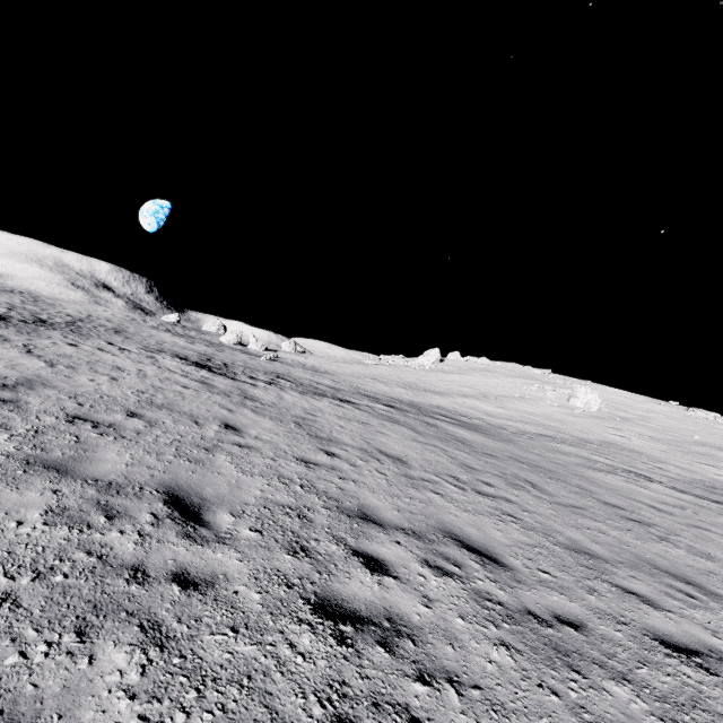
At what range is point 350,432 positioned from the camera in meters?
11.1

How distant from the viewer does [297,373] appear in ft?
95.0

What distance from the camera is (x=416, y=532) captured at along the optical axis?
17.6 feet

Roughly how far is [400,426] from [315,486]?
8565mm

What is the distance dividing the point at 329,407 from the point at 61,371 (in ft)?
28.0

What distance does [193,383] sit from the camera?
12438 mm

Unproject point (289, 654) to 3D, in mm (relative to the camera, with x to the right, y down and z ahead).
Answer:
(-540, 2208, 2723)

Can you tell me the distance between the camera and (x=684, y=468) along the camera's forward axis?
67.1 feet

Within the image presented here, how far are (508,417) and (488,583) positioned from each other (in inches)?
1027

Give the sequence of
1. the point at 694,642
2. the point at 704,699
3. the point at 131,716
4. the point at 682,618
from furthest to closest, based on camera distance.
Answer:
the point at 682,618, the point at 694,642, the point at 704,699, the point at 131,716

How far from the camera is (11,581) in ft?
8.87

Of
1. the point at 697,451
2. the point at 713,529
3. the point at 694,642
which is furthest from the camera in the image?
the point at 697,451

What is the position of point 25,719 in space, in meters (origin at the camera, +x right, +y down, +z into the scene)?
(-1.76, 1.87, 1.89)

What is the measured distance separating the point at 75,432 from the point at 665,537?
40.3 ft

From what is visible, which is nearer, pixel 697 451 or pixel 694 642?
pixel 694 642

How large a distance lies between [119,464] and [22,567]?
7.53ft

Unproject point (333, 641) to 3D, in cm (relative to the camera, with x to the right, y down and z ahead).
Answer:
(-23, 229, 296)

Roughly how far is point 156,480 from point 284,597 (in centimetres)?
263

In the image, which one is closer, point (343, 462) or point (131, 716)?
point (131, 716)

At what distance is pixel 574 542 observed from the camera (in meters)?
6.67

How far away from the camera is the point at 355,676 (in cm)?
269

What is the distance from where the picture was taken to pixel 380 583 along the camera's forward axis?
154 inches

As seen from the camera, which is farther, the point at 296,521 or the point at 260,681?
the point at 296,521
